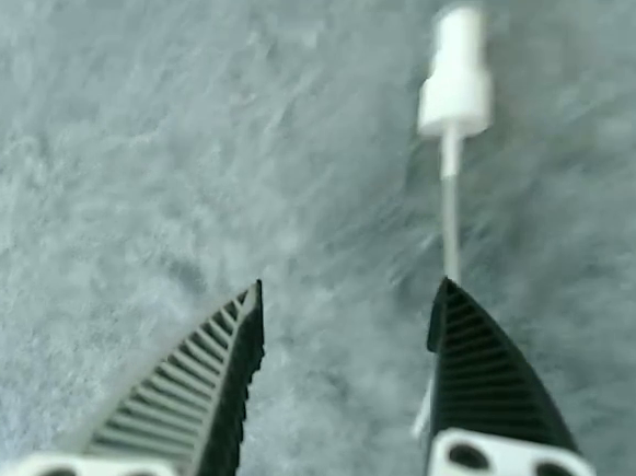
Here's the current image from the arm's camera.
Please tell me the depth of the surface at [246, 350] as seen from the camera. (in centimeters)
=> 11.4 centimeters
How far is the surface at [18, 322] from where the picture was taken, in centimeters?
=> 19.8 centimeters
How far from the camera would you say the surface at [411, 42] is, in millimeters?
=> 177 millimeters
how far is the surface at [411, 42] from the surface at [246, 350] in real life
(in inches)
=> 4.9 inches
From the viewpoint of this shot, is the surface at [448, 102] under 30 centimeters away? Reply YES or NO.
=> YES
